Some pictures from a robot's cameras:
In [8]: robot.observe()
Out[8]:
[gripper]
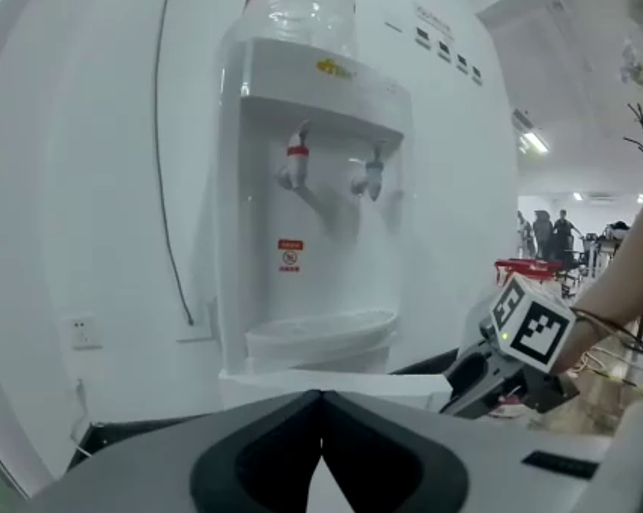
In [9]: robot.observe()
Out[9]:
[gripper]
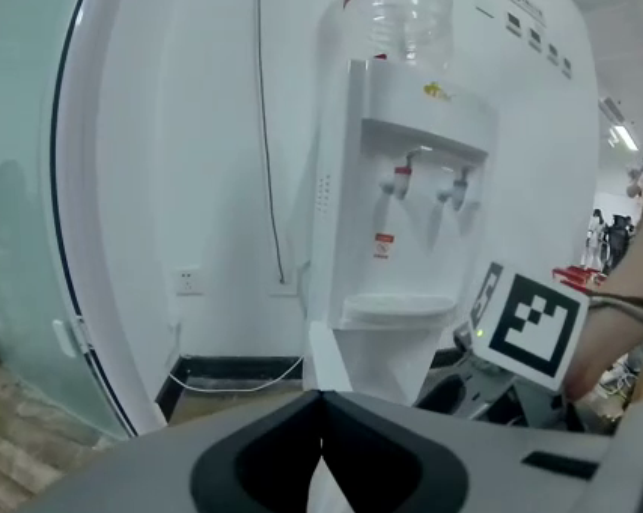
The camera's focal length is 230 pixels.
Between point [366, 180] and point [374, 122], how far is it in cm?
9.0 cm
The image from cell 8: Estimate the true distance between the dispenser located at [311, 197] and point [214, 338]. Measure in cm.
41.1 cm
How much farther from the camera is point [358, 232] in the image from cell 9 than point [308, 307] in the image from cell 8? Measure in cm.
6.1 cm
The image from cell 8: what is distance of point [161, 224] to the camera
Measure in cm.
43.1 cm
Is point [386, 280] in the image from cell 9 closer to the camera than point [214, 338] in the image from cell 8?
yep
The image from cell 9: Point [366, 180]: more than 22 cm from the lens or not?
yep
